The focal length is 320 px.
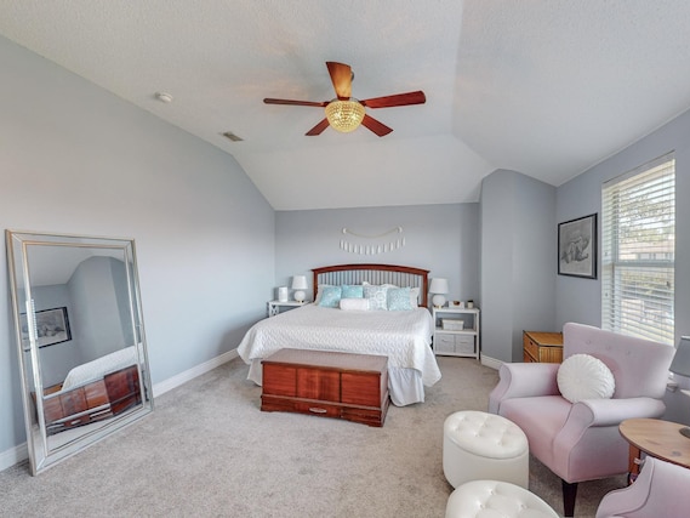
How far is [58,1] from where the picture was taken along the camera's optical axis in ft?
6.25

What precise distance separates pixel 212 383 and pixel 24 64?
10.9ft

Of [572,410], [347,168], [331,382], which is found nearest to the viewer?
[572,410]

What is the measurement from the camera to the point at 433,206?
17.2 ft

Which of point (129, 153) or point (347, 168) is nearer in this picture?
point (129, 153)

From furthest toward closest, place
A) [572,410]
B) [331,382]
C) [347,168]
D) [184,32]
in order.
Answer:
[347,168] → [331,382] → [184,32] → [572,410]

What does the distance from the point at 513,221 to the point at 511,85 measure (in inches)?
85.8

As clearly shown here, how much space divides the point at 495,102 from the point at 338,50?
1.43 metres

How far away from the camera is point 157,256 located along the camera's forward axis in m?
3.48

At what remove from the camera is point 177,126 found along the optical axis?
147 inches

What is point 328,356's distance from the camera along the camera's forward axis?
10.4 feet

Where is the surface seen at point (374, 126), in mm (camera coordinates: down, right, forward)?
(-1155, 255, 2757)

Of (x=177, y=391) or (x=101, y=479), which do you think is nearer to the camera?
(x=101, y=479)

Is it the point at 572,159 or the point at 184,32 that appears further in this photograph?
the point at 572,159

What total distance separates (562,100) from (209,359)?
462 centimetres

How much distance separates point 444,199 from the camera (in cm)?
510

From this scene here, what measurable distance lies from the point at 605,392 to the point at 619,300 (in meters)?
1.24

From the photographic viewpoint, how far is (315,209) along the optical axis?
5734 millimetres

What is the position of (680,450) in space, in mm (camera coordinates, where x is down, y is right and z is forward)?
(881, 1545, 1442)

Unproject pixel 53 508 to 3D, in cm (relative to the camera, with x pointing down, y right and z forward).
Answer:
(149, -174, 189)

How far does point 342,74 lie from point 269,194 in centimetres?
362

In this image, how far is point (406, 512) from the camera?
6.02ft

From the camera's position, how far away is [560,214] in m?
3.95
